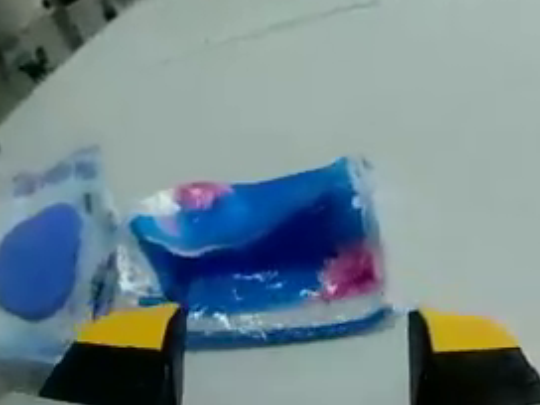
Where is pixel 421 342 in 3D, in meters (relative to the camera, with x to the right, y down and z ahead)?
(0.036, 0.036, 0.094)

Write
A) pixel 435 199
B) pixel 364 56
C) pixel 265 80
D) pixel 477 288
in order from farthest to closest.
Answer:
pixel 265 80, pixel 364 56, pixel 435 199, pixel 477 288

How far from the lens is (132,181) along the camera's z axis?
0.34 m

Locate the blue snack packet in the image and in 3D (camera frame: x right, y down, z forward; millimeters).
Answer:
[259, 249], at (-5, 23, 203)

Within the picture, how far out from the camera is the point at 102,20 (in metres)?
3.17

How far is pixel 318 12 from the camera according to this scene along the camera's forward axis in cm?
45.0

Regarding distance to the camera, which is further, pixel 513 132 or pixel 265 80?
pixel 265 80

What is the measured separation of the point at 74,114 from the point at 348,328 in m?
0.51

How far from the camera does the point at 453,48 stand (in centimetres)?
28.9

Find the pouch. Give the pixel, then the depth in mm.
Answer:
[40, 257], 276 mm

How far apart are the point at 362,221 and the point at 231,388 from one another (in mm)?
97

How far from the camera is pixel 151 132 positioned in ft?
1.29

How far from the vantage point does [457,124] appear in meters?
0.23

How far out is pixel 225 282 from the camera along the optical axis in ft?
0.69

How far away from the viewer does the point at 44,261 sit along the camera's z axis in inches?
10.73

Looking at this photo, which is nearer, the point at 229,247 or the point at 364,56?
the point at 229,247

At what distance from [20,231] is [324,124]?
0.25m

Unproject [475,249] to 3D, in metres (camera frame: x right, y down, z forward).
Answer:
(0.091, 0.025, 0.173)

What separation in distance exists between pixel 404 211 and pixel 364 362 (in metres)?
0.08
